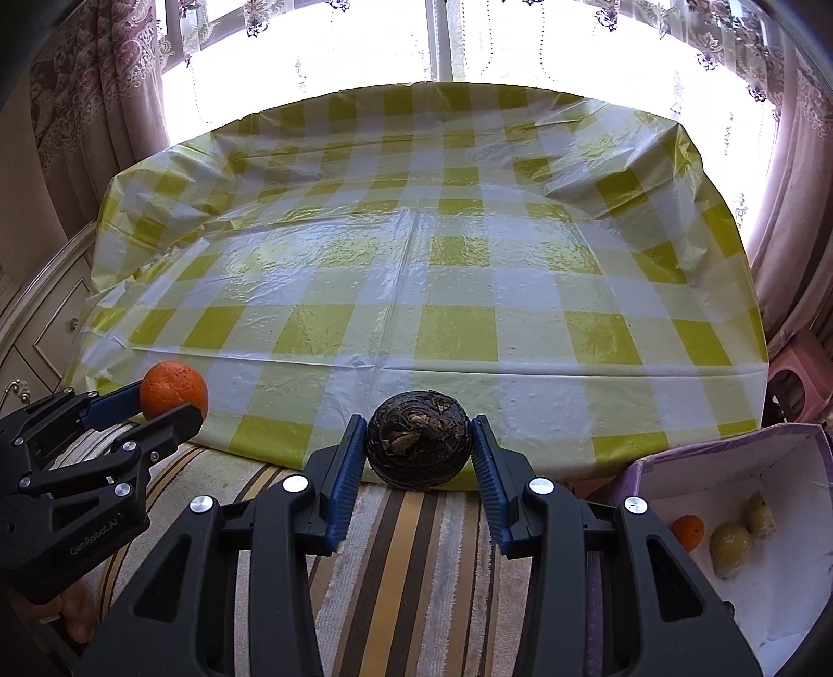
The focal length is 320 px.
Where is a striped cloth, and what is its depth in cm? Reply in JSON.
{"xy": [539, 257], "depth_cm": 29.1}
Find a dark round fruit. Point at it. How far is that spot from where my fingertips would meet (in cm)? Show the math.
Where the fingertips would meet: pixel (421, 434), depth ≈ 12.9 cm
Dark round fruit: pixel (417, 440), depth ≈ 10.5 cm
Ahead = object depth - fingertip depth = 10.5 - 12.9 = -2.4 cm
Right of the fingertips ≈ -0.1 cm
Down from the fingertips ≈ -0.4 cm
Total distance = √(ahead² + right² + down²) = √((-2.4)² + (-0.1)² + (-0.4)²) = 2.4 cm
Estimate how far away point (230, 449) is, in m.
0.177
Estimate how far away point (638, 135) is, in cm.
27.9
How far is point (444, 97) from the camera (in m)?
0.481
